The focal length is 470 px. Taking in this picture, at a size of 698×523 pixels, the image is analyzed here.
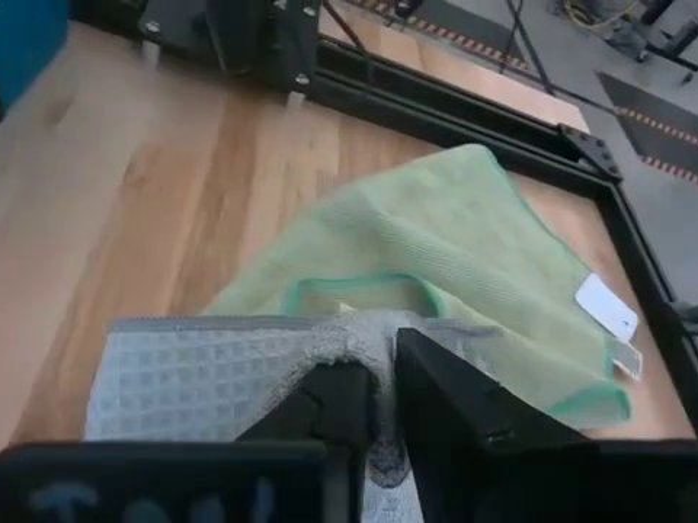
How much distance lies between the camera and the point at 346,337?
0.313ft

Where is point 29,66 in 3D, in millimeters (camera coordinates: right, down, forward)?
(-188, -115, 269)

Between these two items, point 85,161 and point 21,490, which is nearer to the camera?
point 21,490

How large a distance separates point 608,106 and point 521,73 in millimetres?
677

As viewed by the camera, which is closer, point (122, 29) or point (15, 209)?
point (15, 209)

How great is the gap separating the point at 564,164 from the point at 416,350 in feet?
1.381

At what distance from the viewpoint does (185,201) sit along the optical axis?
0.898ft

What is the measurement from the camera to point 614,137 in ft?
9.255

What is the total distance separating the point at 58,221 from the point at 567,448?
0.847 feet

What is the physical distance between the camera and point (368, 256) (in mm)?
284

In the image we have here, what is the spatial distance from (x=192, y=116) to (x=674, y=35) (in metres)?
4.931

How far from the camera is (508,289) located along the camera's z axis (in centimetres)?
30.2

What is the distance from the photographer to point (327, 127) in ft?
1.208

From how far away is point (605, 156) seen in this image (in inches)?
18.82

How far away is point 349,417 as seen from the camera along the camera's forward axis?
65 mm

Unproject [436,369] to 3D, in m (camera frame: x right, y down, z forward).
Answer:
(0.015, 0.019, 0.082)

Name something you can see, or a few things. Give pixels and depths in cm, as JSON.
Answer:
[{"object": "green towel", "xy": [480, 292], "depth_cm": 29.2}]

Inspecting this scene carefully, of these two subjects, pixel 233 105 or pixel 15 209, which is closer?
pixel 15 209
